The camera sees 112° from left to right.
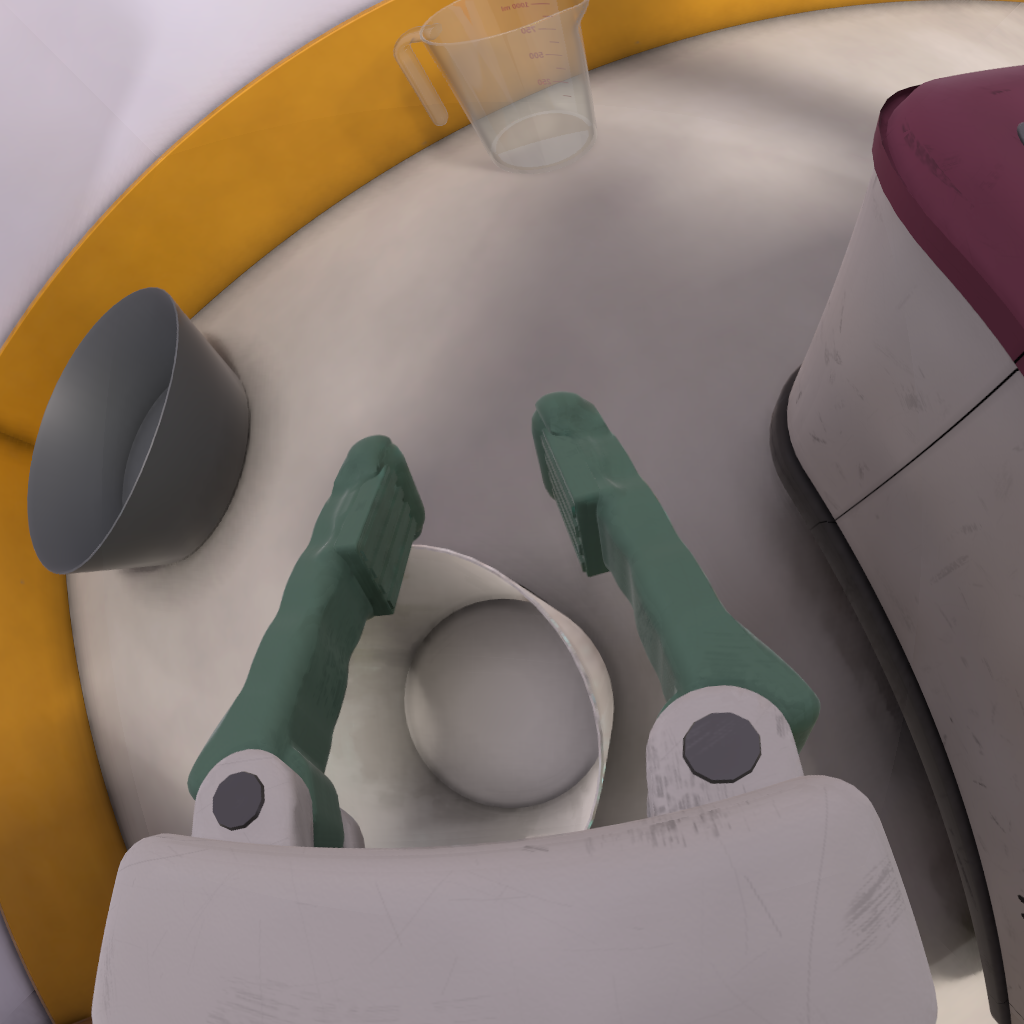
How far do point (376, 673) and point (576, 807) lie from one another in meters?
0.13

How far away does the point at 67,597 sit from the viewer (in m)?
0.45

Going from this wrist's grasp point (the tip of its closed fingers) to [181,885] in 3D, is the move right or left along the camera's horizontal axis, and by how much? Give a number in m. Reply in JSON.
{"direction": "left", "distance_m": 0.026}

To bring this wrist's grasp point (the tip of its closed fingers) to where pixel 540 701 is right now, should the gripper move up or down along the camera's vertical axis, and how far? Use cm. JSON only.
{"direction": "down", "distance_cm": 12.0}

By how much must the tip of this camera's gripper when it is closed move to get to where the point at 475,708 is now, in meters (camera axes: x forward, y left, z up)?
(0.159, 0.012, -0.129)

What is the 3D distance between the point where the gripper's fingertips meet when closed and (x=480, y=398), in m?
0.22

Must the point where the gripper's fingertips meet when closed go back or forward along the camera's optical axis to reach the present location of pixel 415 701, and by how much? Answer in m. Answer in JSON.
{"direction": "forward", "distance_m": 0.171}

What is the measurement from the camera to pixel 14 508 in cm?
41.5

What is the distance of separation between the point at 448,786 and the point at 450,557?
0.18m

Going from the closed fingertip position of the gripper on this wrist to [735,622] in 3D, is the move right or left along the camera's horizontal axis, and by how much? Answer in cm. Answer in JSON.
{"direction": "right", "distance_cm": 4.1}

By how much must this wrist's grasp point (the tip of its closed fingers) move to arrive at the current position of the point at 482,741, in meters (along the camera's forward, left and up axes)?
(0.153, 0.008, -0.148)

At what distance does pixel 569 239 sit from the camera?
35.6cm

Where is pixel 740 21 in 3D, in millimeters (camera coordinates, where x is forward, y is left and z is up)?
(371, -265, 568)

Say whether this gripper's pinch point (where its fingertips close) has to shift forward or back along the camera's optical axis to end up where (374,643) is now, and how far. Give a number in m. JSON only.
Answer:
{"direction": "forward", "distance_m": 0.133}

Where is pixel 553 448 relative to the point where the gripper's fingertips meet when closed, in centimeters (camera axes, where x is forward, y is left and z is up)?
(-2.3, -1.9, 0.1)

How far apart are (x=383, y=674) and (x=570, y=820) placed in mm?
138

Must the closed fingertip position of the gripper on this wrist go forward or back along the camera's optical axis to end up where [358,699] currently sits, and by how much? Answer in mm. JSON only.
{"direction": "forward", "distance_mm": 129}

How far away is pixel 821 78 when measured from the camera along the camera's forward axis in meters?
0.33

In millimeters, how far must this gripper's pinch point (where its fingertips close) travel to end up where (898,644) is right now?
181

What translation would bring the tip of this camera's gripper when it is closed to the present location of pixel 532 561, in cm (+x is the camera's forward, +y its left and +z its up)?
(17.3, -2.2, -4.1)
